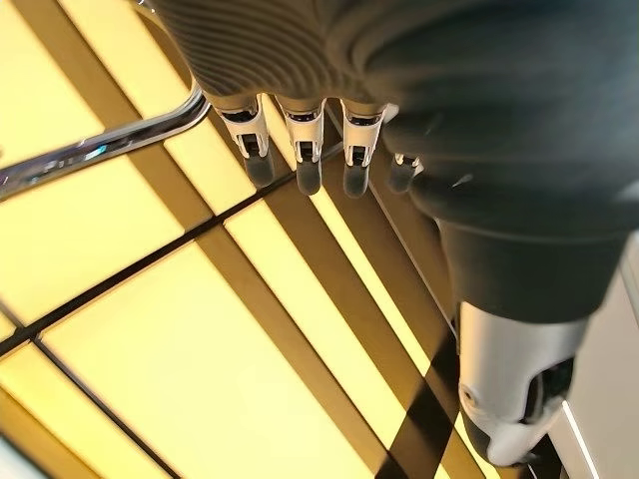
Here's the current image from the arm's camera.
Checking: how far is the point at (509, 354) from my camera right now? No need to be exact. Reply in plain English. 3 in.
Checking: how far is the point at (480, 313) from my camera right now? No need to be exact. Reply in plain English. 3 in.
Checking: how far is the point at (315, 148) from my camera right now? No need to be exact. Reply in plain English. 7 in.
